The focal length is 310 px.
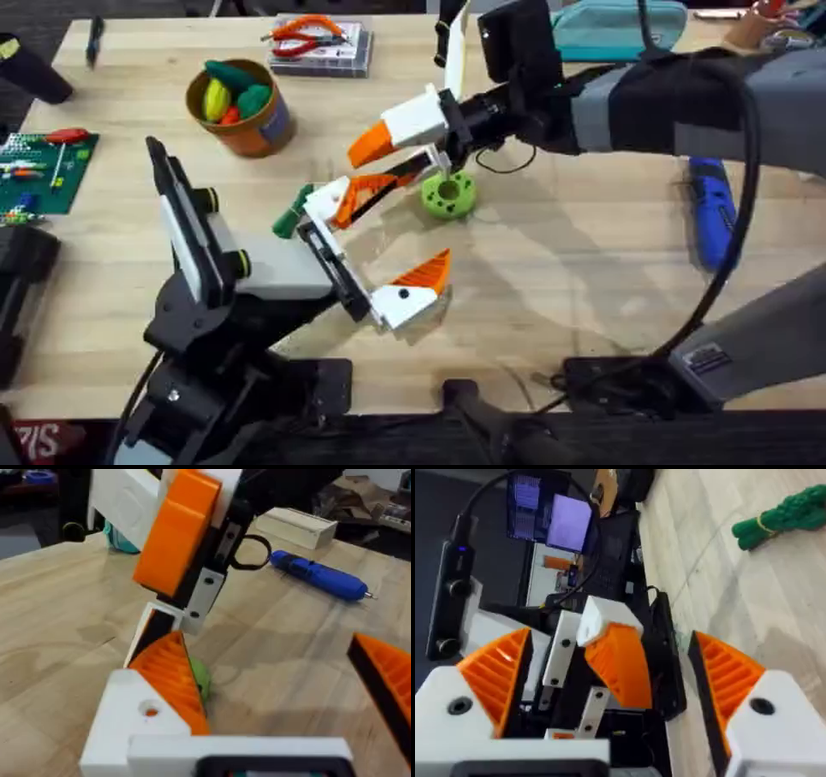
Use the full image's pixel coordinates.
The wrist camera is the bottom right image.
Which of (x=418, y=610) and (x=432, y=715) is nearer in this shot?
(x=432, y=715)

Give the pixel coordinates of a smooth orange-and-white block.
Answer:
(617, 670)

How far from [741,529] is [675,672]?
21.2 cm

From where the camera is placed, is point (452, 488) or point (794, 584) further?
point (452, 488)

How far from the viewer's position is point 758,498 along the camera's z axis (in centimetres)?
33.8

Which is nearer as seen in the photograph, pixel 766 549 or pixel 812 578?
pixel 812 578

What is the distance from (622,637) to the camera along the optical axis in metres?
0.217

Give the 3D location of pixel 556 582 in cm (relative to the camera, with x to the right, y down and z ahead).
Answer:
(-47.4, -30.2, 229.4)

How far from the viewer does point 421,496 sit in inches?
89.53

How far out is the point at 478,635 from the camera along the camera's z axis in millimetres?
308

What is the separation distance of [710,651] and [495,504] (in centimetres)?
275.2

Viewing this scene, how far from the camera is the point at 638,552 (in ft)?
2.438

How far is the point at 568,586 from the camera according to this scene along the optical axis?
208.3 cm

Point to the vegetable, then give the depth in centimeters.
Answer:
[789,512], 25.9 centimeters

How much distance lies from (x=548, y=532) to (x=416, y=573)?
39.32 inches

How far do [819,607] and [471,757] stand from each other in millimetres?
261

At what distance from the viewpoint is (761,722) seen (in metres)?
0.115

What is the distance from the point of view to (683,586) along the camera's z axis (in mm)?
473

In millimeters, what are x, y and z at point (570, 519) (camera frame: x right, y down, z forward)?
(-283, -587, 1742)
